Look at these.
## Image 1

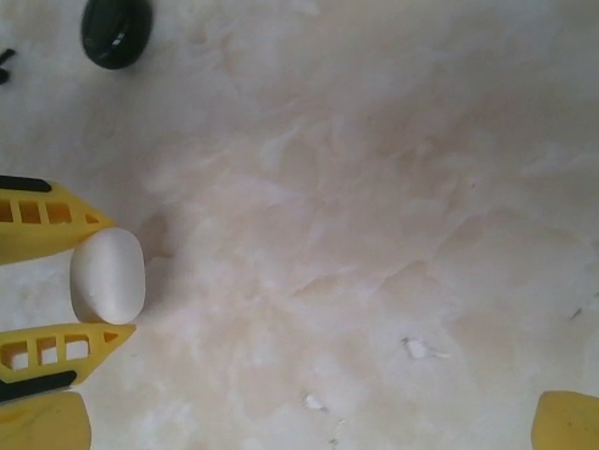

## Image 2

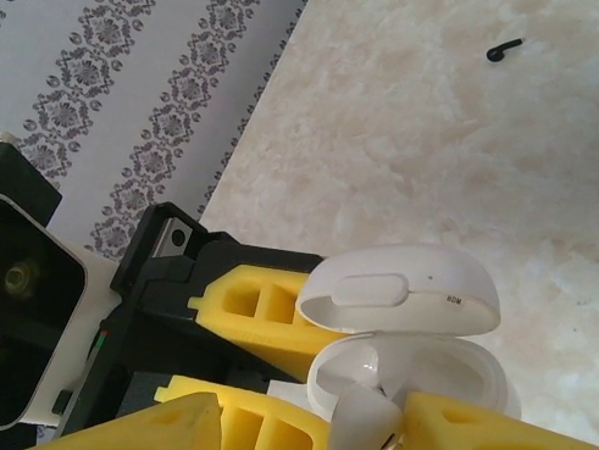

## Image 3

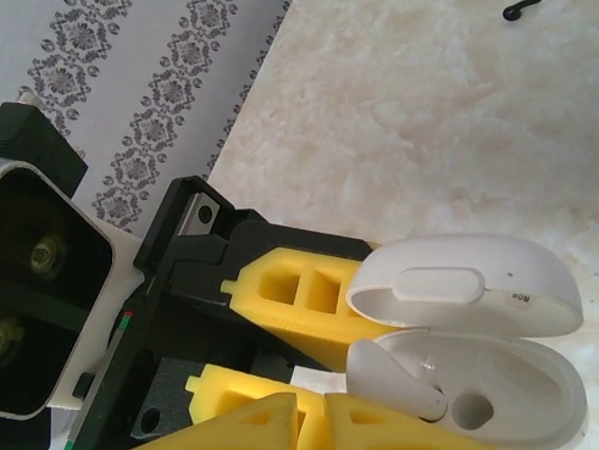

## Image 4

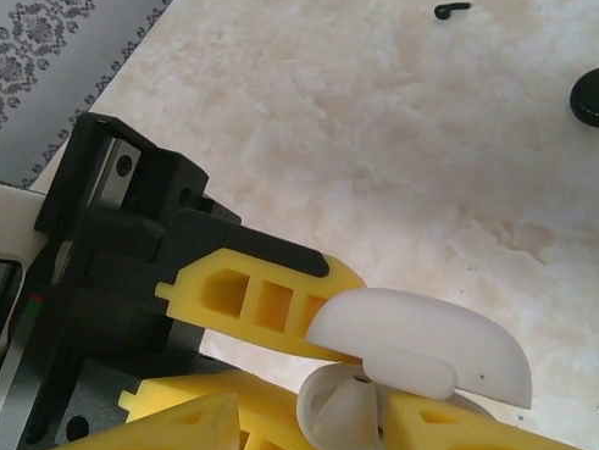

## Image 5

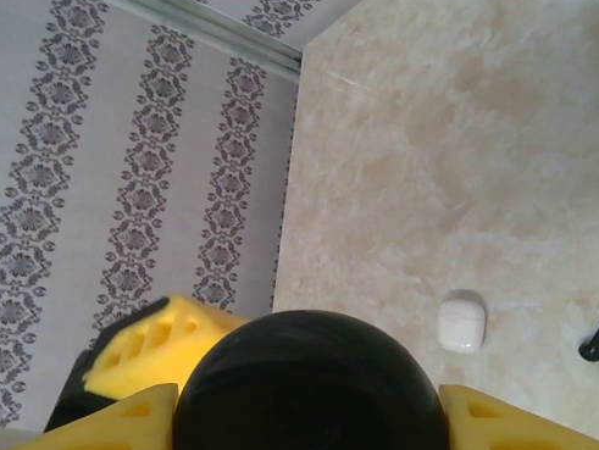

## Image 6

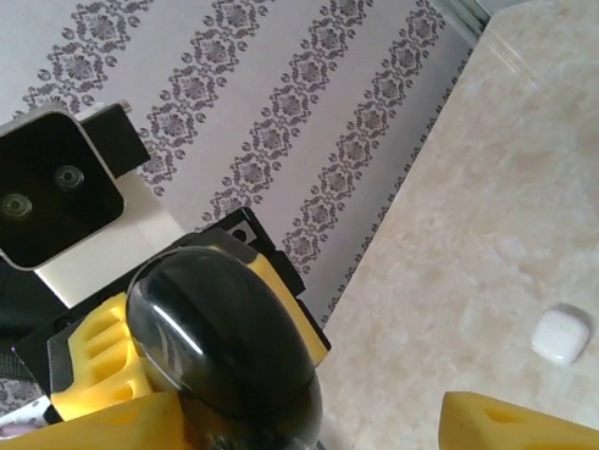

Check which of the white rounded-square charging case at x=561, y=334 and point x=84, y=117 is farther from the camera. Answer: The farther one is the white rounded-square charging case at x=561, y=334.
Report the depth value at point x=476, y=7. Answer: Its depth is about 80.5 cm.
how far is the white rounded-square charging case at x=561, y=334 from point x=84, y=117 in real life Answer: 41.3 cm
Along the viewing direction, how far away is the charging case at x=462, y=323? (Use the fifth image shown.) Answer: Somewhere near 40.3 cm.
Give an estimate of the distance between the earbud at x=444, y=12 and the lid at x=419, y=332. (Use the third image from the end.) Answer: ~44.2 cm
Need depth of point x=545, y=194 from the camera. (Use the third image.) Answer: 37.0 cm, roughly.
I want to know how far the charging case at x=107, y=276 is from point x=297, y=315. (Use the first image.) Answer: About 8.5 cm, straight-line.
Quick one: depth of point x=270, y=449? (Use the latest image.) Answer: 8.7 cm, roughly.
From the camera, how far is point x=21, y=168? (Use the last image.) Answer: 15.0 cm, roughly.
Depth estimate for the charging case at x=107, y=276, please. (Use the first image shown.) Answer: Around 21.0 cm.
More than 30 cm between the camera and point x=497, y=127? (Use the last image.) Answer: Yes
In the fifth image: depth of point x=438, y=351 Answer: Point x=438, y=351 sits about 44.2 cm away.
